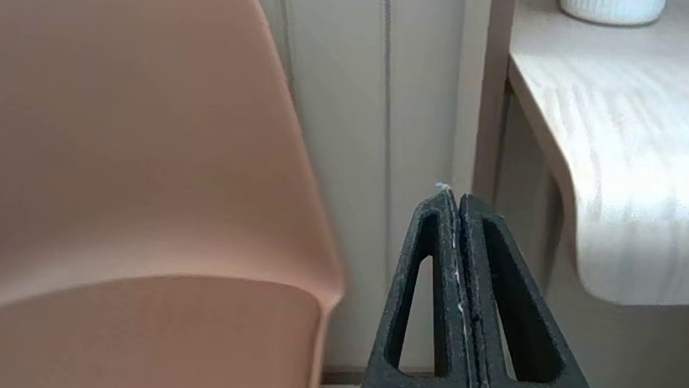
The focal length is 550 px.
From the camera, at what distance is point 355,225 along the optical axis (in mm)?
776

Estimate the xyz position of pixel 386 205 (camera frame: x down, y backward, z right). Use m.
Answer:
(0.017, -0.751, 0.057)

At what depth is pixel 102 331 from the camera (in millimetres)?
604

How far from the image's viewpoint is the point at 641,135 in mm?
303

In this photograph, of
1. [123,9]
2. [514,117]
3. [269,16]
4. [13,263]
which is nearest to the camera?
[514,117]

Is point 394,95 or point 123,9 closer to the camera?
point 123,9

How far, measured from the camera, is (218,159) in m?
0.622

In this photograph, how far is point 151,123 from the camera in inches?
23.53

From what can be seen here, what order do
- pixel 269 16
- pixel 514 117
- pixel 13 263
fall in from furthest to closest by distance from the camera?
pixel 13 263 > pixel 269 16 > pixel 514 117

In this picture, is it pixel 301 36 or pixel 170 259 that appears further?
pixel 170 259

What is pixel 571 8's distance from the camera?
0.473 metres

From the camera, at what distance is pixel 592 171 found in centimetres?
27.7

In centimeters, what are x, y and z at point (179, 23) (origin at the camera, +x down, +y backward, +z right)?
(-15.7, -54.1, -15.3)

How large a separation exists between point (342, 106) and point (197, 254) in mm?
250

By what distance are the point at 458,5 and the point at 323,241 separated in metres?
0.298

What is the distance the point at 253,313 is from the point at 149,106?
0.242 meters

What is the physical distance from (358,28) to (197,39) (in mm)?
167

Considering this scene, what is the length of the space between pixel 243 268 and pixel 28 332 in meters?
0.231

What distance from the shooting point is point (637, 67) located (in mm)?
383

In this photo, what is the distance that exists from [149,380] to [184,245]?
0.592 ft

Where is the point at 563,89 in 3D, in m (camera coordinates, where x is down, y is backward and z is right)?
(-0.070, -0.355, 0.146)

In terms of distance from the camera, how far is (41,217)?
2.149 ft

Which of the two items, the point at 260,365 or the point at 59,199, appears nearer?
the point at 260,365
